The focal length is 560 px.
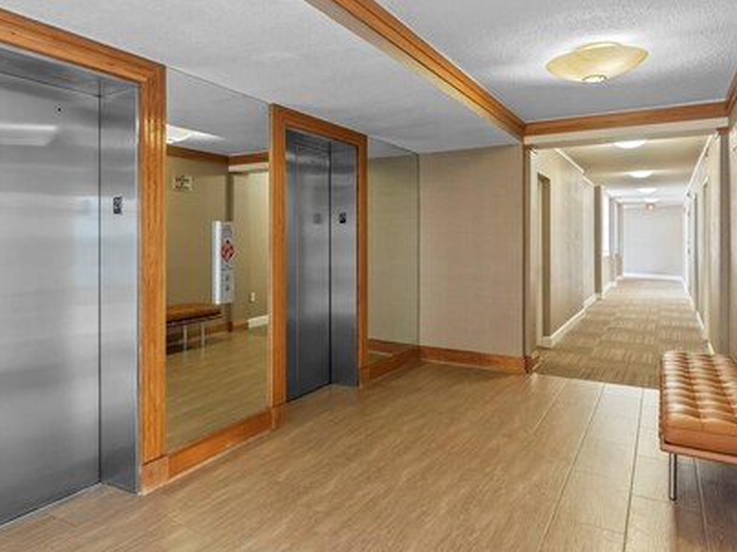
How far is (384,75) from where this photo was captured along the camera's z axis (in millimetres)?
3677

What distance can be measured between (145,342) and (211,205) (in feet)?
4.16

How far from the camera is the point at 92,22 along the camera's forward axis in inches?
103

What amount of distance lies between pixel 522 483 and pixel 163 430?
2.27m

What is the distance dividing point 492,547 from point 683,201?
18.3m

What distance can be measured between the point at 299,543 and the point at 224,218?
237 cm

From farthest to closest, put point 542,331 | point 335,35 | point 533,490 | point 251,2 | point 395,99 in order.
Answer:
point 542,331
point 395,99
point 533,490
point 335,35
point 251,2

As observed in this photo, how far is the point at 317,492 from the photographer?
3469 mm

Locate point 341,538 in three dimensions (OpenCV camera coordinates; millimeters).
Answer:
(-157, 1341, 2964)

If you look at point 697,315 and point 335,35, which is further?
point 697,315

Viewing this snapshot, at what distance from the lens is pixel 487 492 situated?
11.8 feet

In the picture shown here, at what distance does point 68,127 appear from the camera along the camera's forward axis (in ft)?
10.2

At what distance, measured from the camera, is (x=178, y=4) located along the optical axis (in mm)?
2442

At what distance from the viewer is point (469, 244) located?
6878 mm

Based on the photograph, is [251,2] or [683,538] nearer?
[251,2]

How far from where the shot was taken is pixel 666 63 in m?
4.28

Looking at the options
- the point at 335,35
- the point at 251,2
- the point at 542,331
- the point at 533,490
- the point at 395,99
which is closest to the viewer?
the point at 251,2

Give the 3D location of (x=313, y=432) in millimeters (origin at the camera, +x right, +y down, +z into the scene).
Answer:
(-456, 1233, 4505)

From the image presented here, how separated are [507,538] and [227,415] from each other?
6.93 feet

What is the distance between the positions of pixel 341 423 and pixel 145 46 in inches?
128

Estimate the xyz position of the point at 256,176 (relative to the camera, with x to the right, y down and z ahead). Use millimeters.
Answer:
(-926, -821, 4477)

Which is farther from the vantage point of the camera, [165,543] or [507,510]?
[507,510]

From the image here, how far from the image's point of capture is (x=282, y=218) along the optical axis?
4.59 m
